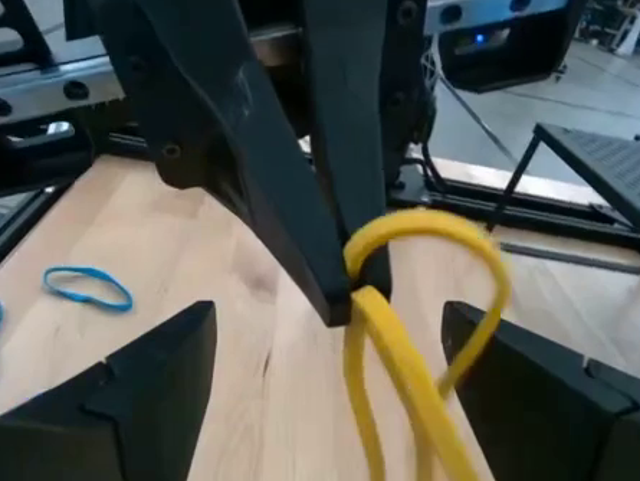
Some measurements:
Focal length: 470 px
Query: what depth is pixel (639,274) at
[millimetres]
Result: The camera is 596 millimetres from pixel (639,274).
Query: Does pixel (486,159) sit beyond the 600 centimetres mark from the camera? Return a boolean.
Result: False
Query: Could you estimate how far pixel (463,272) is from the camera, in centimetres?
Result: Estimated at 51.5 centimetres.
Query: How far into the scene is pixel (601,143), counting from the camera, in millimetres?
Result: Roughly 477 millimetres.
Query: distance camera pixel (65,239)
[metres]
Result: Pixel (65,239) sits about 0.417 metres away.
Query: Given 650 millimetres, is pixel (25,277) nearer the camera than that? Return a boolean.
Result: True
